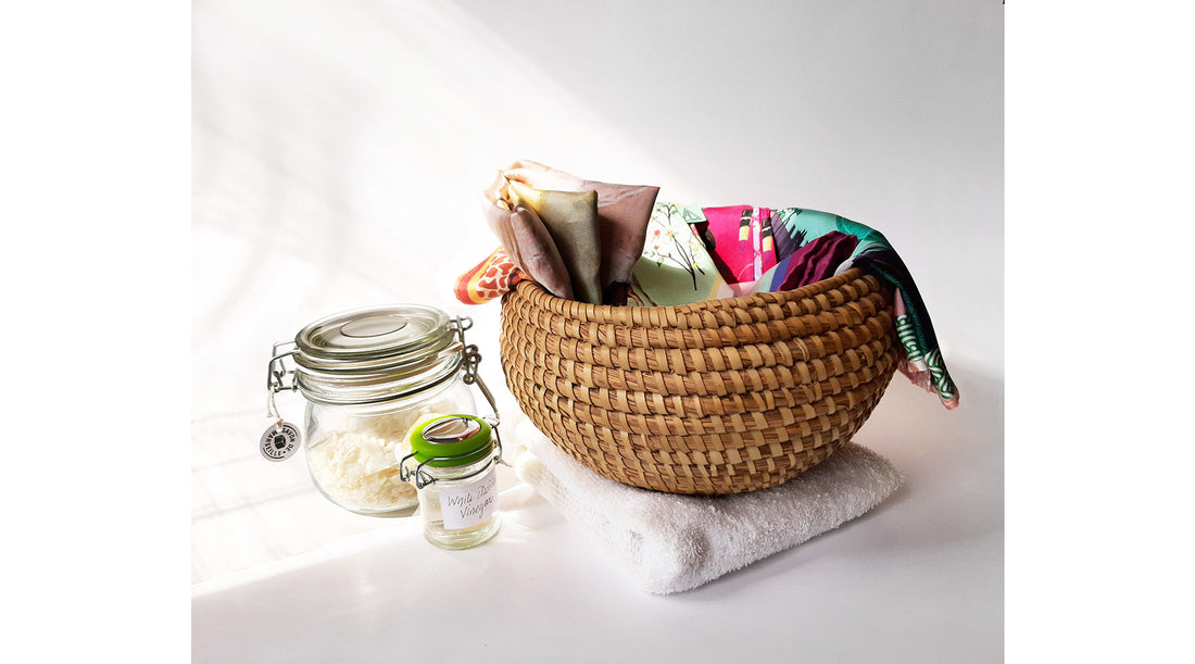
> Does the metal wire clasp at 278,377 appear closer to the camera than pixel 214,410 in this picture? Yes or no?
Yes.
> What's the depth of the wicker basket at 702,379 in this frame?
0.631 m.
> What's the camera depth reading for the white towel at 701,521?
0.680 m.
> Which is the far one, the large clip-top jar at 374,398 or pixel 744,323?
The large clip-top jar at 374,398.
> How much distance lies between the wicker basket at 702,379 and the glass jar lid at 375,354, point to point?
0.225 m.
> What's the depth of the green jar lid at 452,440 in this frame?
0.701 m.
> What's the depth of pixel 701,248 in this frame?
0.805 m.
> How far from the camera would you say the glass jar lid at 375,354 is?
0.725 m.
